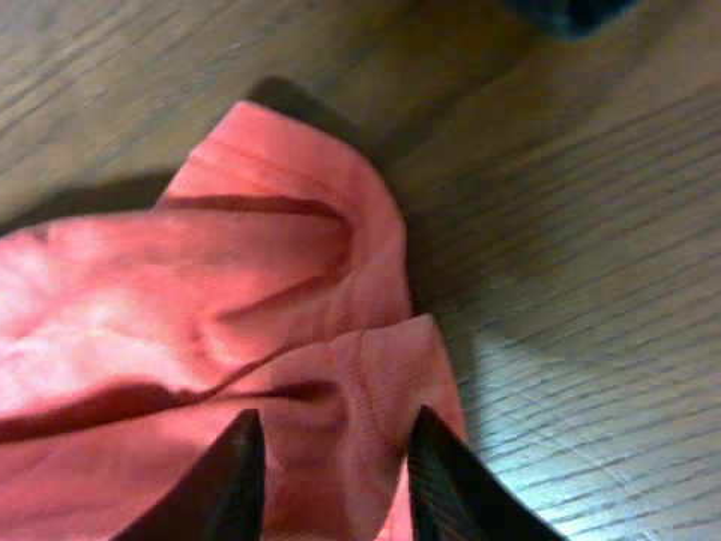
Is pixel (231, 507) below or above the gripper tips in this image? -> below
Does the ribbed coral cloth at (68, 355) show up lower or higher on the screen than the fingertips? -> higher
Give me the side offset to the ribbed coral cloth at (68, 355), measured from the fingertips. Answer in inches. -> 3.1 inches left
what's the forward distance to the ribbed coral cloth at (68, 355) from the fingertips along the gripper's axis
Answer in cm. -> 4.7 centimeters
